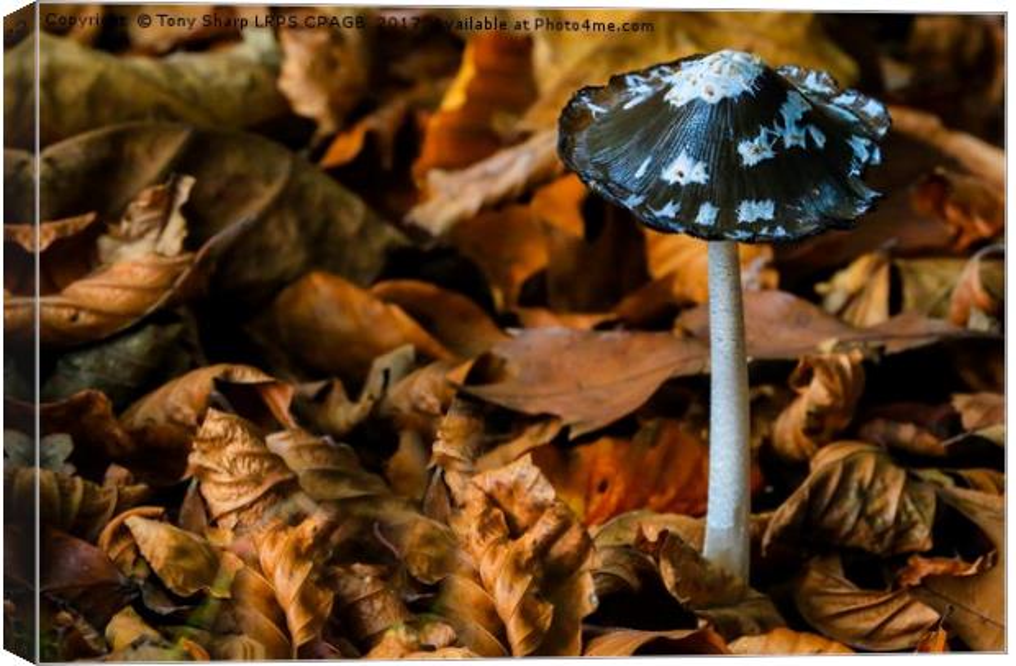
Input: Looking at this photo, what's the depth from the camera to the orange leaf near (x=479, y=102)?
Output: Roughly 67.6 centimeters.
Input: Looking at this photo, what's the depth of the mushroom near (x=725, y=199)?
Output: Roughly 47.0 centimeters.
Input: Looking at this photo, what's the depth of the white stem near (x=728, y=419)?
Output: Roughly 50.7 centimeters.
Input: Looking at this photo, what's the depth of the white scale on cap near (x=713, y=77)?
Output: Roughly 47.5 centimeters.
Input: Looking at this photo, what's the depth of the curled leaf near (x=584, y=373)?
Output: Roughly 58.4 centimeters.
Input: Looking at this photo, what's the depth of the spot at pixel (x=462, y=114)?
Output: Roughly 67.7 centimeters.
